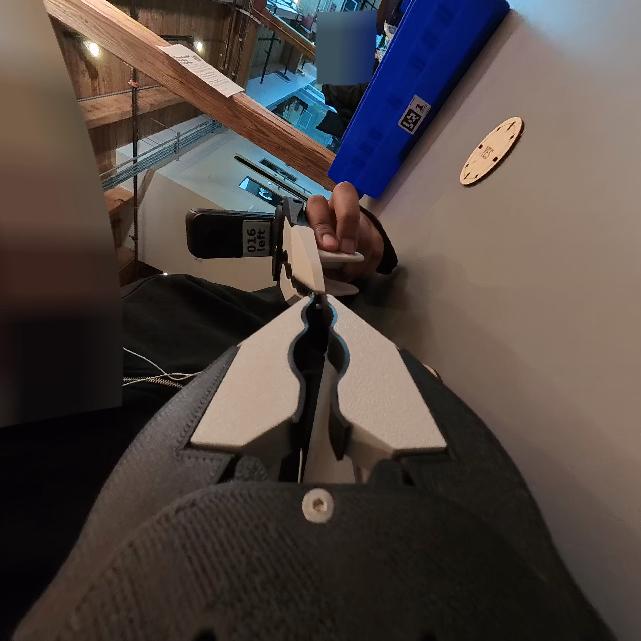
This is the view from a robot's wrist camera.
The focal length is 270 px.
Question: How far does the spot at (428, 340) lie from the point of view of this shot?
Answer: ~18.7cm

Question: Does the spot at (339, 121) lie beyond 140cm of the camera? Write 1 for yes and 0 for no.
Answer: 1

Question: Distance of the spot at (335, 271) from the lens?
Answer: ~25.7cm

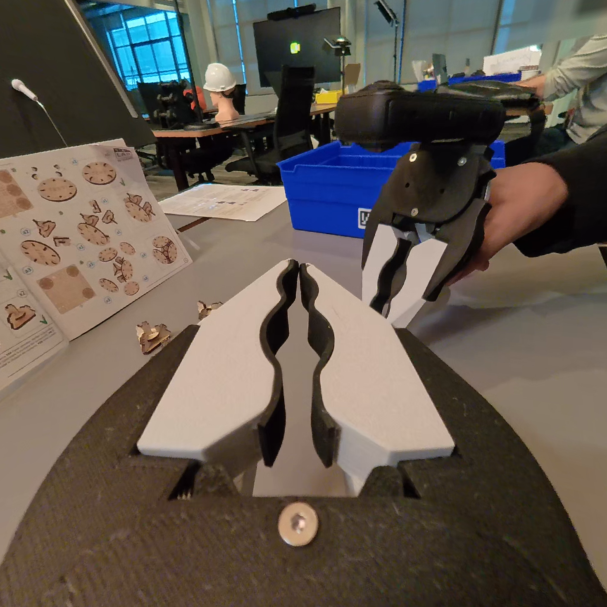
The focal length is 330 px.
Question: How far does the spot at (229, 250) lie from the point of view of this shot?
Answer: ~48.6cm

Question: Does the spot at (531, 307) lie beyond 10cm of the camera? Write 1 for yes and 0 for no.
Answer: 1

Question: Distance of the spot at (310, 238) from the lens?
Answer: ~50.1cm

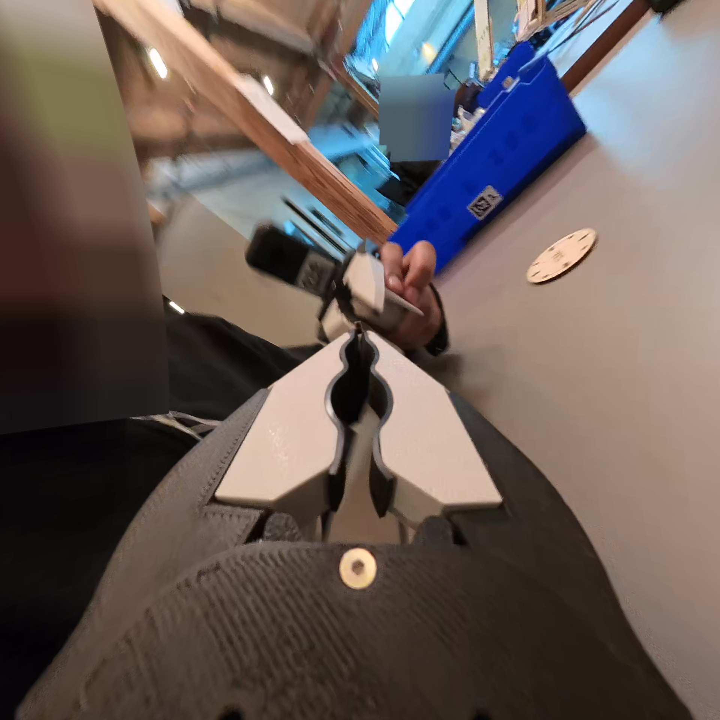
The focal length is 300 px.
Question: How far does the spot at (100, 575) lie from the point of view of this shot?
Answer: ~22.6cm

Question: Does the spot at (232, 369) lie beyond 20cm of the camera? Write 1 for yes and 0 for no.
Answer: 1

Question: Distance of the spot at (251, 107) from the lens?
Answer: ~164.3cm

